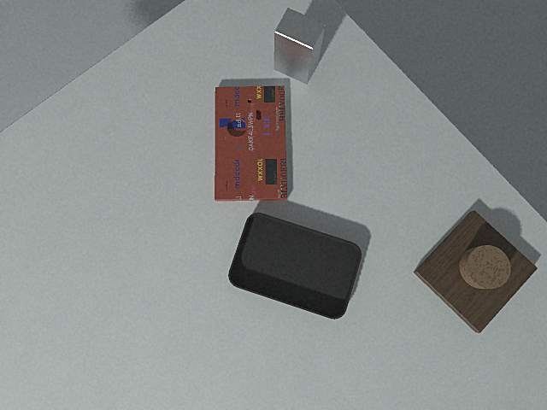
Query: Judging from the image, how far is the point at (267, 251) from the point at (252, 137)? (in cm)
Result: 11.8 cm.
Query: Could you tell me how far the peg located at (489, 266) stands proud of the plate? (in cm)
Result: 1.8 cm.
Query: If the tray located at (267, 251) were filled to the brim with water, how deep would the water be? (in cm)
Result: 1.2 cm.
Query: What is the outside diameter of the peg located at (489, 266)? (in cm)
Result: 4.0 cm.
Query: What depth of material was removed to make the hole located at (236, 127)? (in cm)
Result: 0.5 cm.
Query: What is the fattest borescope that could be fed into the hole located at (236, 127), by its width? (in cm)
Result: 2.1 cm.
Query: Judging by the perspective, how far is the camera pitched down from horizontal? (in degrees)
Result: 79 degrees.
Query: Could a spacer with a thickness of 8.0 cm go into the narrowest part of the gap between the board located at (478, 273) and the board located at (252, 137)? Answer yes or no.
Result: Yes.
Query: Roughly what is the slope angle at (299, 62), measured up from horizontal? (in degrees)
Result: 90 degrees.
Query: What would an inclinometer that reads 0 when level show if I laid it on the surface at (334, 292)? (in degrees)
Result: 0 degrees.
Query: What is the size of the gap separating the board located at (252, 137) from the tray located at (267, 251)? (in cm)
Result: 1.5 cm.
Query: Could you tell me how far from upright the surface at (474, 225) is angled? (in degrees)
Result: 90 degrees.
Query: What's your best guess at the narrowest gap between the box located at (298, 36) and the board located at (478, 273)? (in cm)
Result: 21.5 cm.
